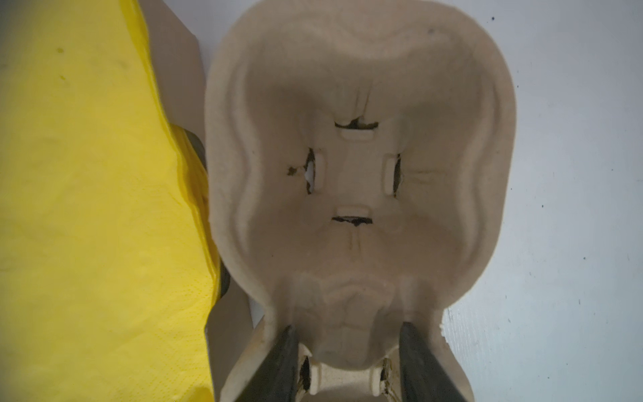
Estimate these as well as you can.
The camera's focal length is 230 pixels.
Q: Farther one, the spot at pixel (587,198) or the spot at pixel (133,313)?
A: the spot at pixel (587,198)
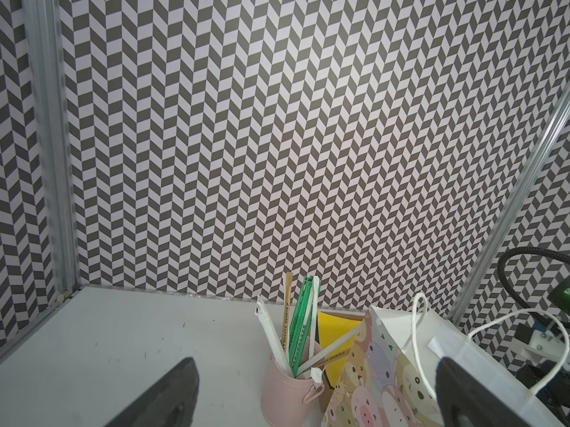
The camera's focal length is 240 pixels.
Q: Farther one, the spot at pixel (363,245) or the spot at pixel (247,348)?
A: the spot at pixel (363,245)
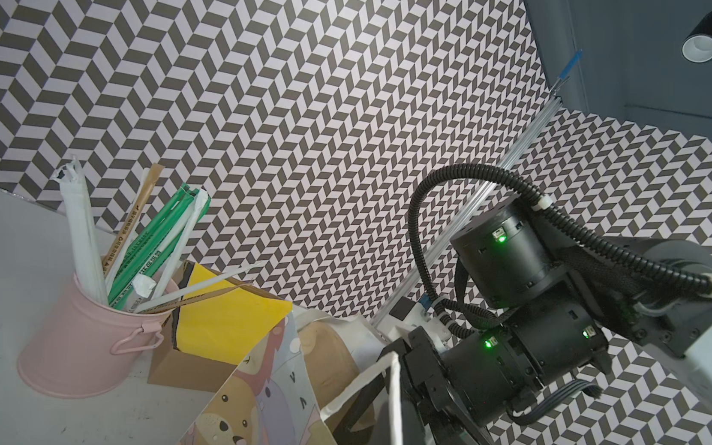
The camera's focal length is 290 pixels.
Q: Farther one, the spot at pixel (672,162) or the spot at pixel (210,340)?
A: the spot at pixel (672,162)
